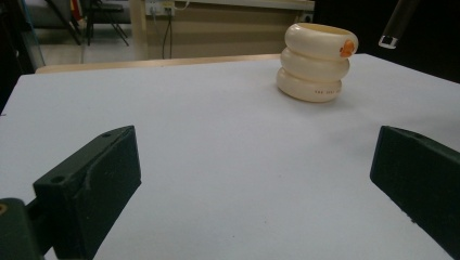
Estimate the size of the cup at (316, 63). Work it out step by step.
True size ~ 9.7 cm
Edge pixels: (281, 56), (348, 70)
Size in the image = sqrt((348 - 281)**2 + (70 - 56)**2) = 68 px
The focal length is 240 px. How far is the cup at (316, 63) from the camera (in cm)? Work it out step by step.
Distance = focal length * true size / size in the image = 240 * 9.7 / 68 = 34.2 cm
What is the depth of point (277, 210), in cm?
18.1
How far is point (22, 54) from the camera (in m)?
1.128
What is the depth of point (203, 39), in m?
1.601
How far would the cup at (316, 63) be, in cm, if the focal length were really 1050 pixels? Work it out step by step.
Distance = focal length * true size / size in the image = 1050 * 9.7 / 68 = 149.8 cm
